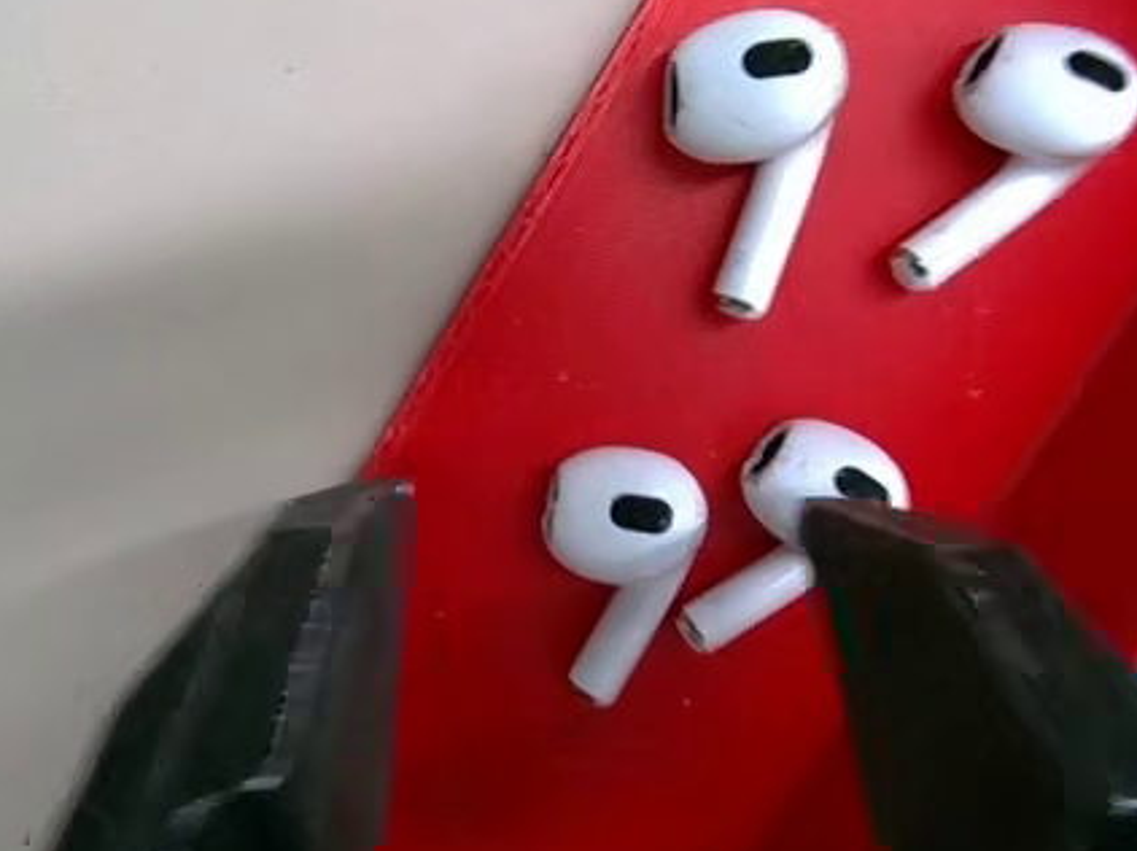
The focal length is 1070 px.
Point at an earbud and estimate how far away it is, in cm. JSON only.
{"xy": [753, 79], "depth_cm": 10.2}
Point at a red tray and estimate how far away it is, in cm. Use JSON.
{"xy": [1100, 397], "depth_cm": 12.6}
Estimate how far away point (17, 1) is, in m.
0.10
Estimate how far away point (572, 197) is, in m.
0.11
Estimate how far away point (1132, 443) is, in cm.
11.9
